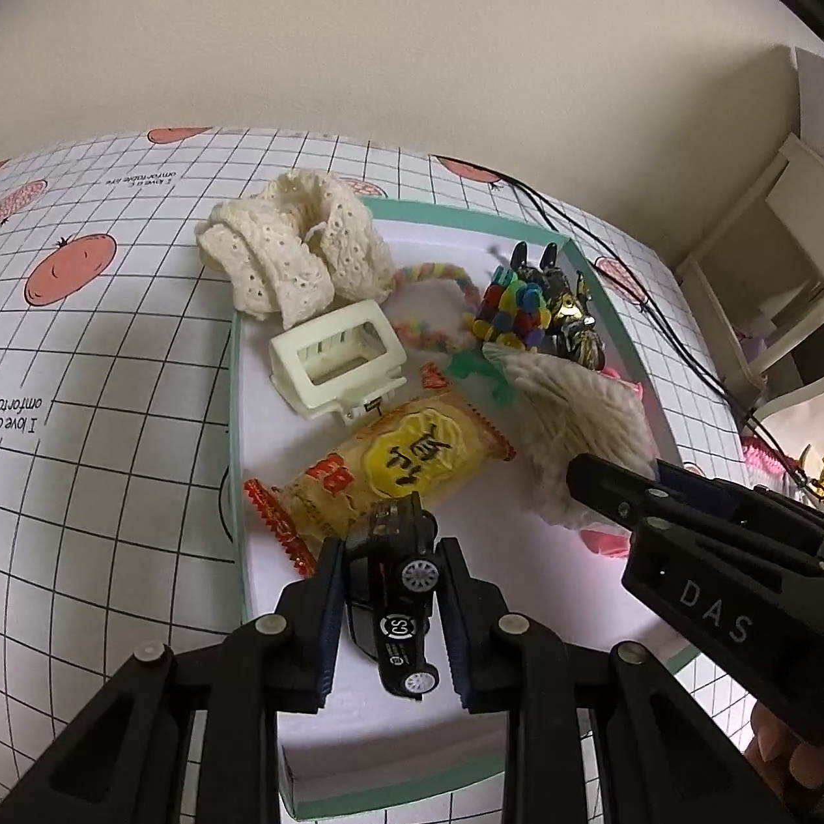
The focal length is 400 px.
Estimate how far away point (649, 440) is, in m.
0.150
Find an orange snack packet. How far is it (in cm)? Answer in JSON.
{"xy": [434, 442], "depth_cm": 15.2}
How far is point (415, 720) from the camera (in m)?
0.134
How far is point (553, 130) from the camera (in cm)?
30.9
